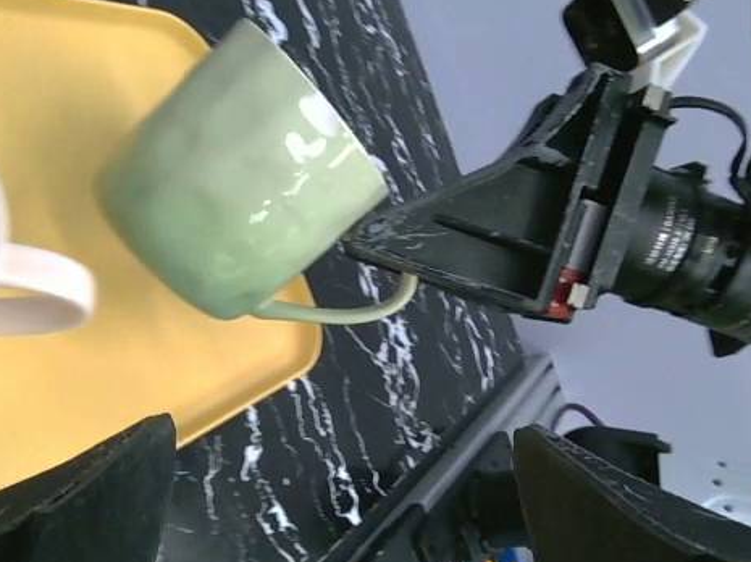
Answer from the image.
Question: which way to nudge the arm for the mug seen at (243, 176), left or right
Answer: Left, no doubt.

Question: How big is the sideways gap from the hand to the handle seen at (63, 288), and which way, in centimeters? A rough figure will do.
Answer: Estimate: 9 cm to the left.

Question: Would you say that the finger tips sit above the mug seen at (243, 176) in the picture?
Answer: No.

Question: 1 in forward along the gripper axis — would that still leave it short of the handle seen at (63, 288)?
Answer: yes

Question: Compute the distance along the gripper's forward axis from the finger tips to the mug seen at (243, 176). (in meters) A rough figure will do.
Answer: I'd say 0.11 m.

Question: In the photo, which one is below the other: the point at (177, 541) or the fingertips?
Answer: The point at (177, 541) appears below the fingertips in the photo.

